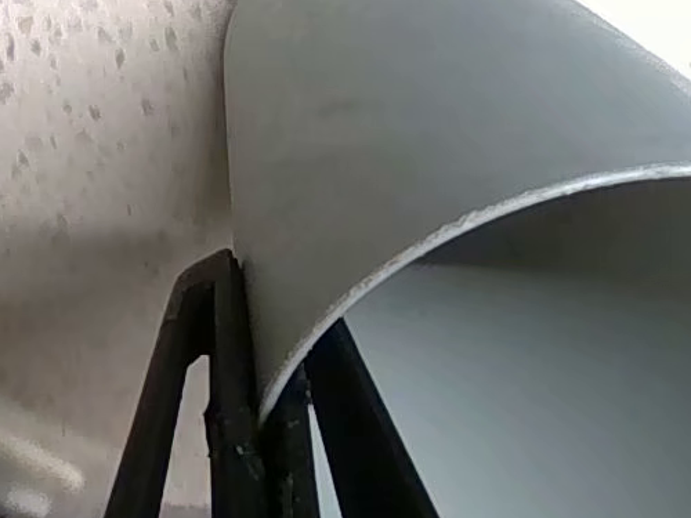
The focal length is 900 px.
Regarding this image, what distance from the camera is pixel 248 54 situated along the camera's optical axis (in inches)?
6.75

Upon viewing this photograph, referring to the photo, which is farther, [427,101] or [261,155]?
[261,155]

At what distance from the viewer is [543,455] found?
162mm

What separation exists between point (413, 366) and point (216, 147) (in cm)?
7.4

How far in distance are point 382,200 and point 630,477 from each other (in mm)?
76

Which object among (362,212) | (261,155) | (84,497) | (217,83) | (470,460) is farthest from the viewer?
(84,497)

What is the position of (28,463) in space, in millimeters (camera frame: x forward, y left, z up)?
(256, 96, -62)

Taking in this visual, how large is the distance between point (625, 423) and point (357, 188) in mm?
76

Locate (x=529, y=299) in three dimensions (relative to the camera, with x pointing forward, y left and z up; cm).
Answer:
(18.5, -3.5, -0.8)

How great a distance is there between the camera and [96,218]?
221 millimetres

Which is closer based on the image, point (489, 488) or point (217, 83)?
point (489, 488)

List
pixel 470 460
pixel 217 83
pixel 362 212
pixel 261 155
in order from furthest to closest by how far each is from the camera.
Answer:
pixel 217 83 > pixel 470 460 > pixel 261 155 > pixel 362 212

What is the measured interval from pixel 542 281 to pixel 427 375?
0.094ft

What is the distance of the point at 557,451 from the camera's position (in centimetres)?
16.1

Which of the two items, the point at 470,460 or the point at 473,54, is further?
the point at 470,460

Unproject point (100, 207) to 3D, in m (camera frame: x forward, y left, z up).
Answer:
(0.220, 0.062, 0.013)

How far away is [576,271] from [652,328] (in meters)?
0.021

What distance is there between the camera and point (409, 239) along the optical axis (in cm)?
9.4

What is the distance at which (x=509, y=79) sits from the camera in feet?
0.373

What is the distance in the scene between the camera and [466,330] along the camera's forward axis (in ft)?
0.617

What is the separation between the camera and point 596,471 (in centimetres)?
15.6

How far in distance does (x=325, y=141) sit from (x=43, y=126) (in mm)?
109

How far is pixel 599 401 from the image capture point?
6.44 inches
